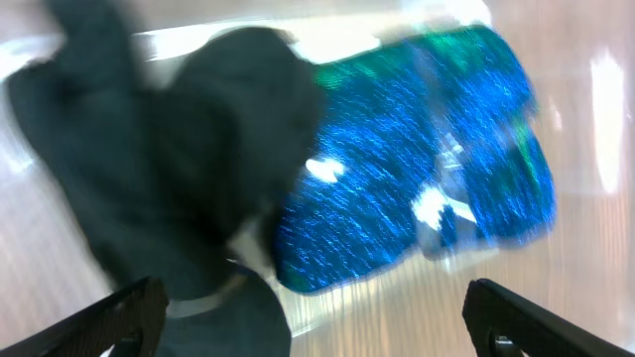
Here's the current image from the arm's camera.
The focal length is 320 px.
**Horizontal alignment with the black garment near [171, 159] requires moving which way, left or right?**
Left, that's it.

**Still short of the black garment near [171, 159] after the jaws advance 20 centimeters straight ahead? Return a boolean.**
False

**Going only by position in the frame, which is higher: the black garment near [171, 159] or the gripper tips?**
In the frame, the black garment near [171, 159] appears higher than the gripper tips.

